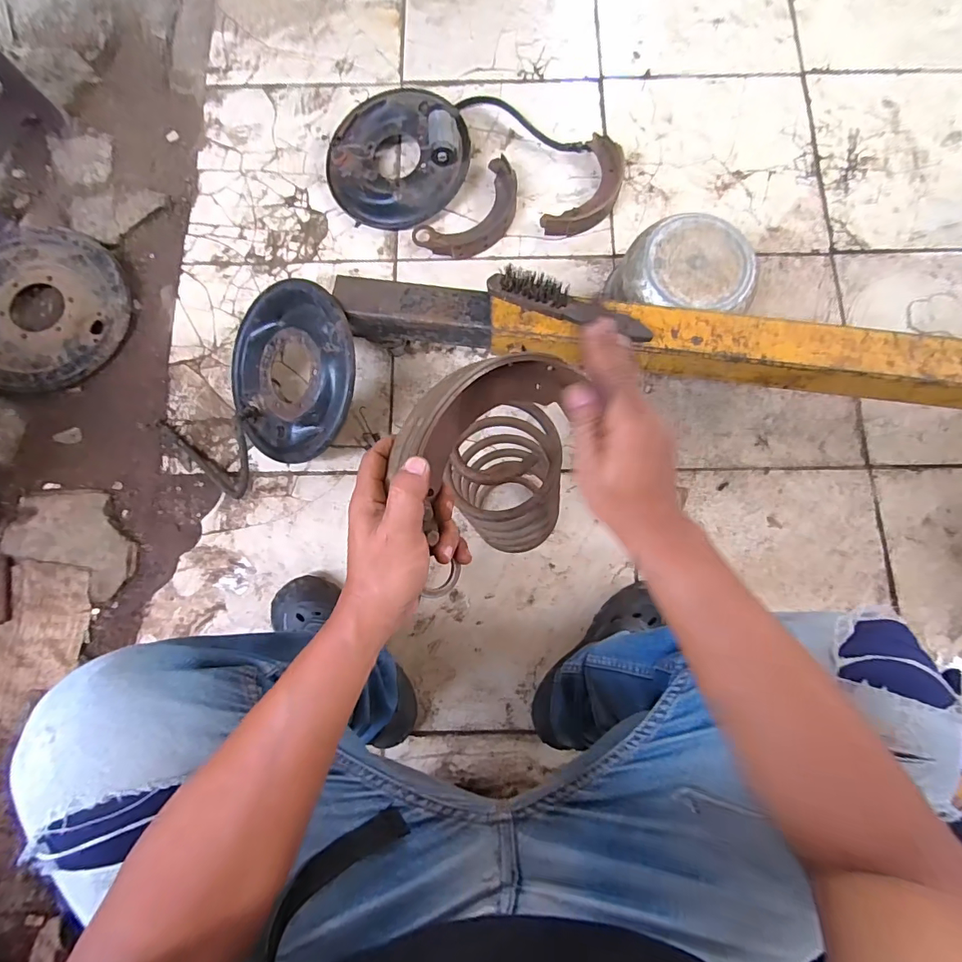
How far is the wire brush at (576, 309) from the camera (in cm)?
62.1
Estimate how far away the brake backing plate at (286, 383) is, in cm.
71.0
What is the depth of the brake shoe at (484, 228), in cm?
85.2
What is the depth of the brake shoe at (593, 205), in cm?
85.5
